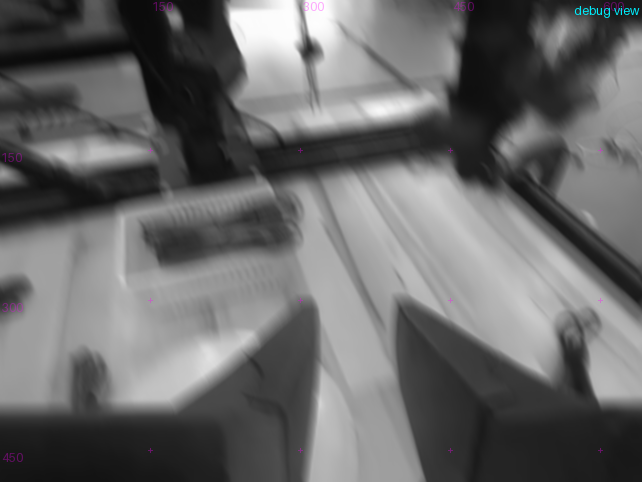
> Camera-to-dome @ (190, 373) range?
16.8cm.
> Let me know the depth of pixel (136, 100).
271.3cm.
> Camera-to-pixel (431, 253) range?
46.5cm.
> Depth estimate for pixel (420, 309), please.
9.7cm.
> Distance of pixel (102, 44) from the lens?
84.2cm.
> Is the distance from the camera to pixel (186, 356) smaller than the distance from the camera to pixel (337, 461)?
No.
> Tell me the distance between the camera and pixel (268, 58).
332.6cm.
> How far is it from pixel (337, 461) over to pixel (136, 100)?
297.6cm.
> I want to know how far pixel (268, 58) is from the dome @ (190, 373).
349.4cm.
